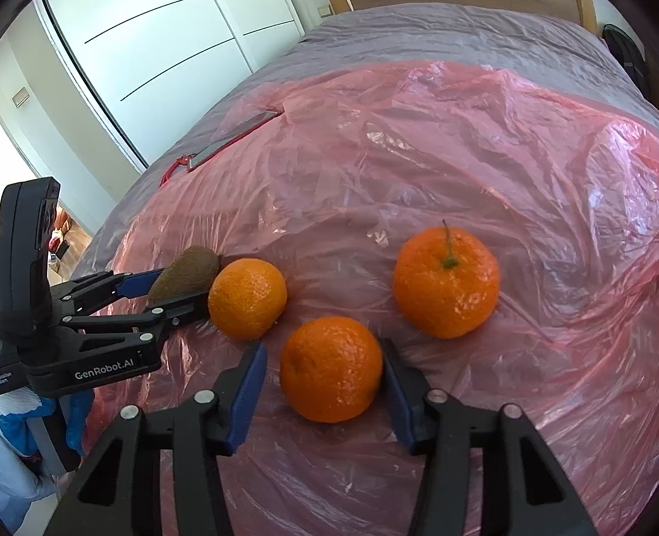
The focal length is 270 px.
Input: Is the distance from the camera to the spot at pixel 140,282 smaller than the distance from the camera to the spot at pixel 391,201? Write 1 for yes and 0 for no.
Output: 0
Input: Work out how far the spot at pixel 298,317 is from the camera's viewpoint. Tell me briefly.
Output: It's about 13.4 centimeters away.
Input: Could you estimate how far the spot at pixel 204,407 is from the camera? Tell me briefly.
Output: I'd estimate 6.8 centimeters.
Input: Find the depth of the spot at pixel 182,290. Tell me briefly.
Output: The spot at pixel 182,290 sits about 16.2 centimeters away.
Input: Between the spot at pixel 204,407 and the spot at pixel 391,201, how far is it? Tell me briefly.
Output: ~13.5 centimeters
Input: What's the distance from my viewpoint to the spot at pixel 269,65? Tell me briefly.
Output: Roughly 66.5 centimeters from the viewpoint.
